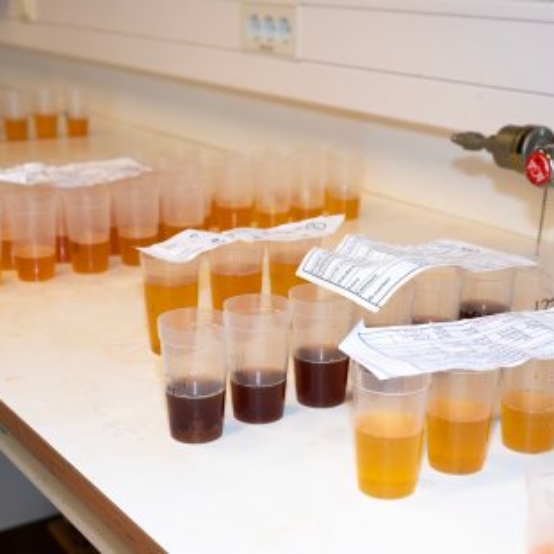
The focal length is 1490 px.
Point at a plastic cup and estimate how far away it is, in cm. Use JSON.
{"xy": [389, 431], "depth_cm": 126.2}
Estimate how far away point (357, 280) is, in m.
1.438
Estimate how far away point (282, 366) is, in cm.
142.1
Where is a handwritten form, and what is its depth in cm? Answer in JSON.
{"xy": [492, 339], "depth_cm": 135.1}
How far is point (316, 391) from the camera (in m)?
1.440
